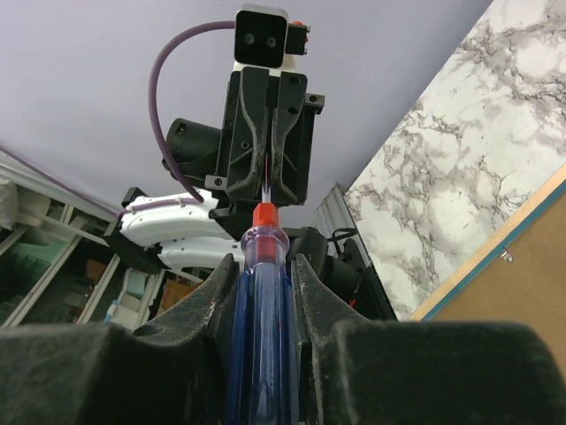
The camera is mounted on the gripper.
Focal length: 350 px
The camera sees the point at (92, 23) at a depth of 586 millimeters.
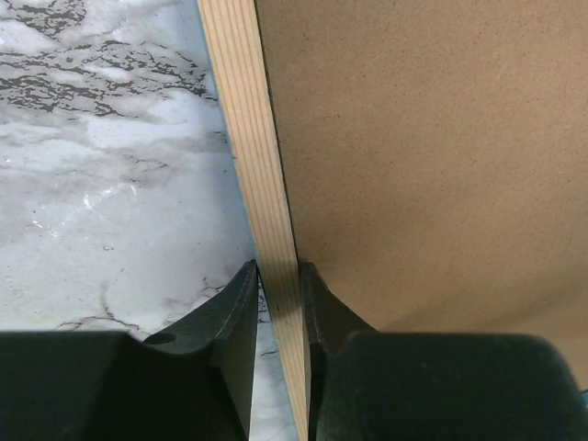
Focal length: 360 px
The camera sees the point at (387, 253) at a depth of 157 millimeters.
